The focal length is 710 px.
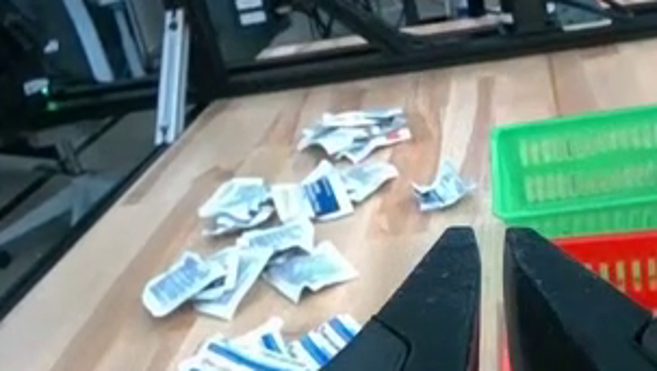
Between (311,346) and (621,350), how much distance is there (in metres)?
0.32

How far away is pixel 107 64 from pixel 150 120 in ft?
4.13

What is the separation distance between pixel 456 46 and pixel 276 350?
0.46 m

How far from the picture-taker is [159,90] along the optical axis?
33.05 inches

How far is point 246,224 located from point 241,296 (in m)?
0.08

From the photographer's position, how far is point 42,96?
874mm

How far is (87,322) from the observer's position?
1.504ft

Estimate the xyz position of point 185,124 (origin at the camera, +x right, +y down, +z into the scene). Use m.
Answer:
(-0.146, -0.065, 0.766)

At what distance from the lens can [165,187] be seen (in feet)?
2.04

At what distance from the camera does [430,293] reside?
82mm

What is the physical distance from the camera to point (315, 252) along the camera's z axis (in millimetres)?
455

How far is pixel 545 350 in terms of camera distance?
82mm

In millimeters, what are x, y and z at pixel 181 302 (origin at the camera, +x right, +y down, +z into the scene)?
(-85, 69, 442)

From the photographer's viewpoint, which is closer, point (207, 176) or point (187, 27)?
point (207, 176)

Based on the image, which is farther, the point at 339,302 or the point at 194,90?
the point at 194,90

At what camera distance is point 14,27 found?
32.77 inches

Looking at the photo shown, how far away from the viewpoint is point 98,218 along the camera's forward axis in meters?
0.60

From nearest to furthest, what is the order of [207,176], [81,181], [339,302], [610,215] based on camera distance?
[610,215] < [339,302] < [207,176] < [81,181]

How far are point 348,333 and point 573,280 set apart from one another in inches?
11.75

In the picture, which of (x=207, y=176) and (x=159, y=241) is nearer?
(x=159, y=241)

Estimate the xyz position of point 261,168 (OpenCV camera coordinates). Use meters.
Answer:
(-0.054, -0.015, 0.613)

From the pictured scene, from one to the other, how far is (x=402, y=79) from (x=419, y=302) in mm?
670

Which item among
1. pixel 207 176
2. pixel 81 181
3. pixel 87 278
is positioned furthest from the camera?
pixel 81 181
